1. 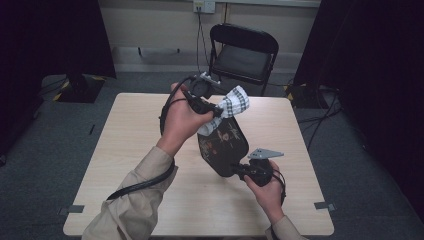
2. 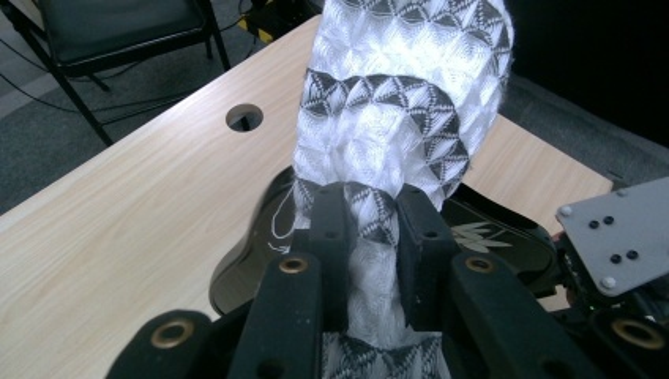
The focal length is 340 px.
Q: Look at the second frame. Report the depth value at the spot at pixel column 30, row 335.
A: Roughly 318 mm
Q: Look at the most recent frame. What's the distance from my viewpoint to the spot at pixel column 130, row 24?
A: Roughly 887 mm
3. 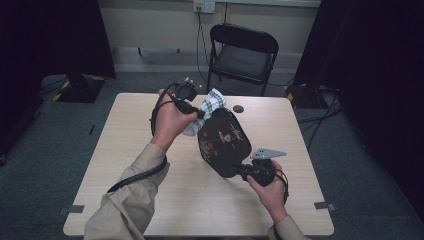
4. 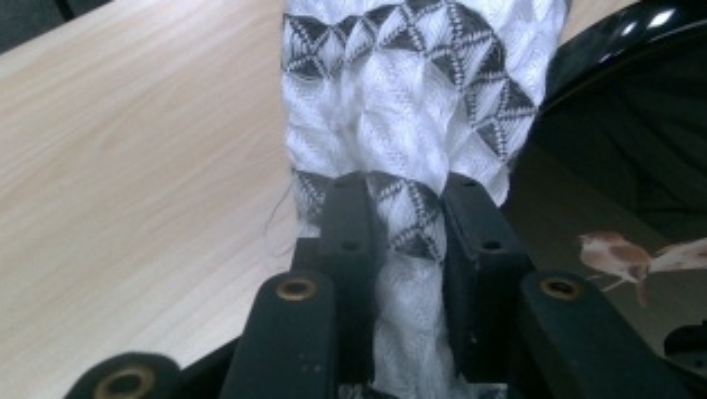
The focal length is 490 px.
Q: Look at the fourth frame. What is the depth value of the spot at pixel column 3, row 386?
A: Roughly 268 mm
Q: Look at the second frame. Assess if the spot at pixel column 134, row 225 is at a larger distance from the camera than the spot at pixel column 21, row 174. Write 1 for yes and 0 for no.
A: 0
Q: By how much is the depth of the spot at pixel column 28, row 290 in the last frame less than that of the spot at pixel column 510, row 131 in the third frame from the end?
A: 178 mm
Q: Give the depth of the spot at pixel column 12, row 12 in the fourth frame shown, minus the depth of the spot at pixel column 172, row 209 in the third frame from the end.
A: 771 mm
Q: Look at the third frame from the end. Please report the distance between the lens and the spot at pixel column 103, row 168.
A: Roughly 410 mm
